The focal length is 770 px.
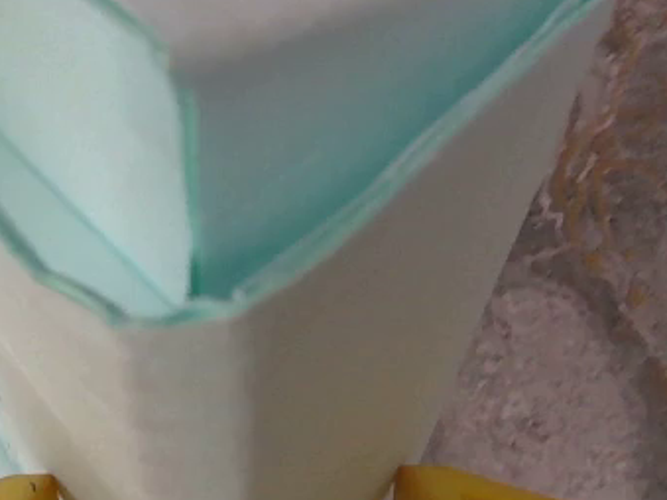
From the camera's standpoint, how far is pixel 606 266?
24.2cm

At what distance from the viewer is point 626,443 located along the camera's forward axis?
22.4 centimetres

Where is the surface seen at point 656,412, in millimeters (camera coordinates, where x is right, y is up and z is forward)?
(87, -44, 227)

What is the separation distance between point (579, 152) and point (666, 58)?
0.147 feet

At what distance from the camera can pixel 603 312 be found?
23.7cm

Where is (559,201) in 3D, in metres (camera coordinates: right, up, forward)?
(0.069, 0.015, 0.250)

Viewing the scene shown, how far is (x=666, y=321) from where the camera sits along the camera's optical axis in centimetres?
23.5

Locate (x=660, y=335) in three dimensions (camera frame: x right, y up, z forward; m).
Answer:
(0.091, -0.024, 0.234)

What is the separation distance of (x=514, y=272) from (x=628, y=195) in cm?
4.3

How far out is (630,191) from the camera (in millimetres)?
250

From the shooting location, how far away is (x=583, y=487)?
0.22 meters

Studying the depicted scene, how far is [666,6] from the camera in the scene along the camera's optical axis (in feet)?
0.89

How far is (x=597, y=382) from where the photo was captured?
0.757 ft

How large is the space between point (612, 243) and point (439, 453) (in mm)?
82

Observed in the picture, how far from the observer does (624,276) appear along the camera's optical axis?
0.24 metres
